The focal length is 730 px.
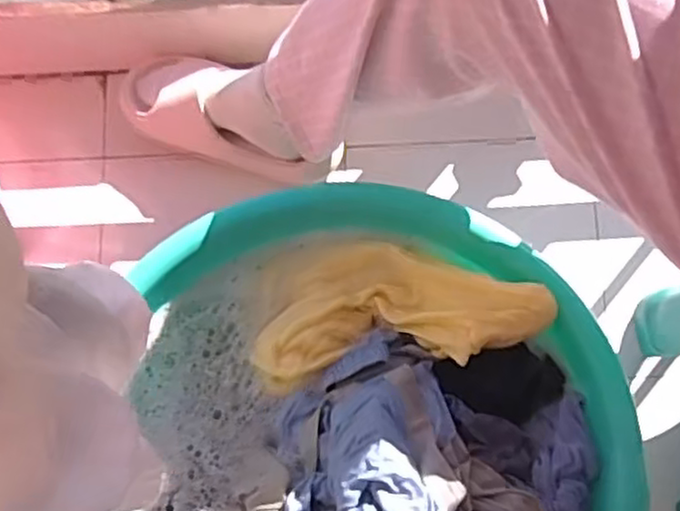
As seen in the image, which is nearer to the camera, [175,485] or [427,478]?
[427,478]

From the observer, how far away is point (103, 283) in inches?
19.13

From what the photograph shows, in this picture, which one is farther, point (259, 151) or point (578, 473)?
point (259, 151)

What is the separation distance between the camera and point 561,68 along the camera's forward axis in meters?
0.475

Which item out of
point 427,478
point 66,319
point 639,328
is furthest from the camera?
point 639,328

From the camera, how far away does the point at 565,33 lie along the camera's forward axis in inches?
18.22

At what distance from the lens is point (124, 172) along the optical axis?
929 millimetres

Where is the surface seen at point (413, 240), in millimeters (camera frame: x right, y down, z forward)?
(73, -13, 702)

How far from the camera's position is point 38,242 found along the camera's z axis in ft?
2.998

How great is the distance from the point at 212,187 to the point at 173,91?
120 millimetres

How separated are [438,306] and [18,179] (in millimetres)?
570

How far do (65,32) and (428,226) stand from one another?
0.540 meters

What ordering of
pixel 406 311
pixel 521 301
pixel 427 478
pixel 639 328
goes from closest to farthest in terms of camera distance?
1. pixel 427 478
2. pixel 521 301
3. pixel 406 311
4. pixel 639 328

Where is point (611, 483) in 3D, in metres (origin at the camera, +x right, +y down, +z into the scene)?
(0.244, 0.204, 0.620)

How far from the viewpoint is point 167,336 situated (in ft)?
2.342

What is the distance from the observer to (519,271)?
66.6cm

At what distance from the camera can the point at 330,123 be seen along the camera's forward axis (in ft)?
2.390

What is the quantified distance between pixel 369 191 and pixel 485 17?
0.764 ft

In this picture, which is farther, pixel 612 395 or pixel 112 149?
pixel 112 149

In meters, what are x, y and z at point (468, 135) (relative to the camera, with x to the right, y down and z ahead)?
(0.159, -0.145, 0.890)

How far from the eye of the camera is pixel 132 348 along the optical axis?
19.89 inches

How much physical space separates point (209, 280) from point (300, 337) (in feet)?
0.355

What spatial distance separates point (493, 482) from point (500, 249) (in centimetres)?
21.1
